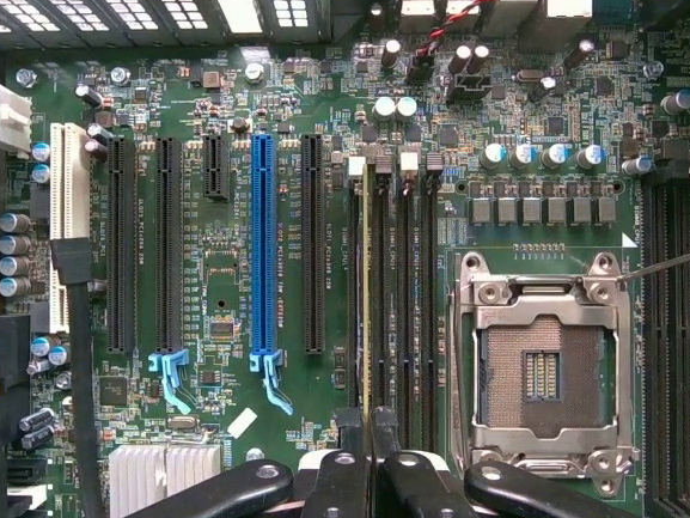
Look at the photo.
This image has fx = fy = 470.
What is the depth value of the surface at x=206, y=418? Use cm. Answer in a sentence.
In this image, the depth of the surface at x=206, y=418 is roughly 20.0 cm.
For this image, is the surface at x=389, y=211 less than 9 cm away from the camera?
no
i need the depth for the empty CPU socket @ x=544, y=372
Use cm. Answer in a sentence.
The empty CPU socket @ x=544, y=372 appears at a camera distance of 19.8 cm.
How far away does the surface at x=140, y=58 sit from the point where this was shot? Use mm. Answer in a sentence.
In this image, the depth of the surface at x=140, y=58 is roughly 204 mm.
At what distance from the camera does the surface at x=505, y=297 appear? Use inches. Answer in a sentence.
In camera coordinates, the surface at x=505, y=297 has a depth of 7.8 in.
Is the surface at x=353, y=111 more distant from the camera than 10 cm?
yes
